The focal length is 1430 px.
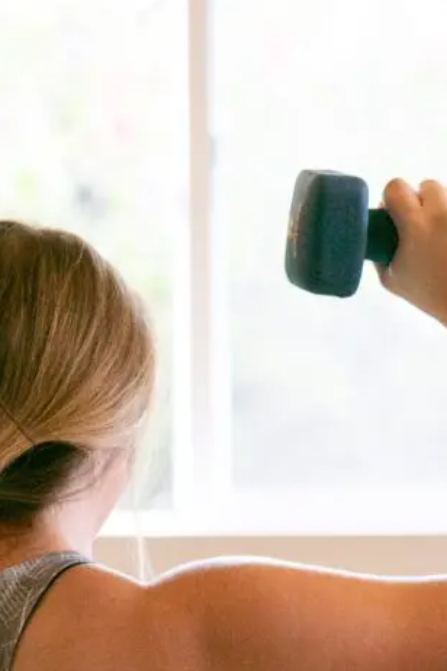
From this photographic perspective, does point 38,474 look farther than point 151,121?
No

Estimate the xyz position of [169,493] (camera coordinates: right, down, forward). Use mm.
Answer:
(-90, 261, 2363)

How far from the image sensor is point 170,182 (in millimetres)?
2448

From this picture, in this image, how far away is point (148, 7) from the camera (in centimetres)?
249

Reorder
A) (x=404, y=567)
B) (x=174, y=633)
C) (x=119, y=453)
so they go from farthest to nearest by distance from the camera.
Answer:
(x=404, y=567) → (x=119, y=453) → (x=174, y=633)

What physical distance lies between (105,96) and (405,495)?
839mm

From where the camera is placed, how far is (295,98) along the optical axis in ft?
8.05

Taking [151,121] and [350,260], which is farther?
[151,121]

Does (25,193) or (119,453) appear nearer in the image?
(119,453)

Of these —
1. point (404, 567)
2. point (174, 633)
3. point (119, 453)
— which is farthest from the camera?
point (404, 567)

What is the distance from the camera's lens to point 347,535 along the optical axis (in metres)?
2.20

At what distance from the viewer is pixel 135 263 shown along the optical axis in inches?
95.3

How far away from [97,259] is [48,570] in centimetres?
21

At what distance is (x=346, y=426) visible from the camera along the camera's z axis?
2406 mm

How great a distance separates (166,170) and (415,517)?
28.2 inches

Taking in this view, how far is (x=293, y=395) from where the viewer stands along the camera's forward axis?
2.41 metres

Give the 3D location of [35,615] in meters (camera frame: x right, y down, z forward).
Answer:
(-0.12, 0.18, 0.90)

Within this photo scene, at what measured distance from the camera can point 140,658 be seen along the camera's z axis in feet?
2.83

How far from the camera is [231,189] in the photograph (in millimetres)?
2425

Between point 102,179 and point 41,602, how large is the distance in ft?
5.23

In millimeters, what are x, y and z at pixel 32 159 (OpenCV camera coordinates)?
(-317, -291, 2432)

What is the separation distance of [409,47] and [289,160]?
0.93ft

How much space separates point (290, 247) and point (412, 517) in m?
1.35
